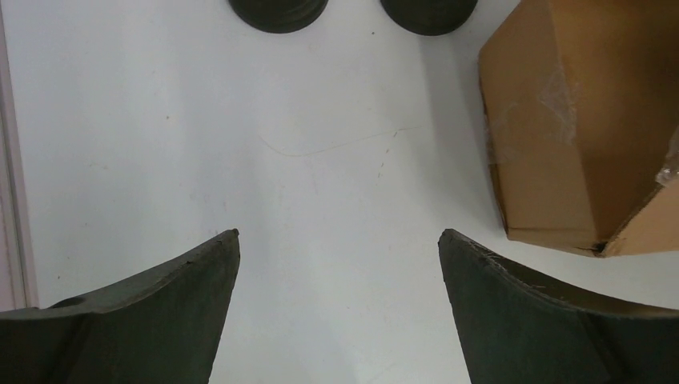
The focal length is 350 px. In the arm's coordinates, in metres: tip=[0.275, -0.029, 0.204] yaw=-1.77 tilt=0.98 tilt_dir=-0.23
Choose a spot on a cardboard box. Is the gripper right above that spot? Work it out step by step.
Cardboard box: at (578, 60)
Going straight down, the gripper lands at: (331, 232)
Gap right in the image: about 0.173 m
Gap up in the image: about 0.120 m
Image right, in the arm's axes = (cos(yaw), sin(yaw)) = (cos(-1.77), sin(-1.77)) = (-0.198, -0.980)
Image up, in the arm's axes = (-sin(yaw), cos(yaw)) = (0.980, -0.198)
Move = gap right * image right + gap up * image up = 0.173 * (-0.198, -0.980) + 0.120 * (0.980, -0.198) = (0.083, -0.193) m
New position = tip + move = (0.275, -0.029) + (0.083, -0.193) = (0.358, -0.222) m
Length of the move = sqrt(0.083^2 + (-0.193)^2) = 0.210 m
Lined up (within 0.02 m)? 0.210 >= 0.02, so no
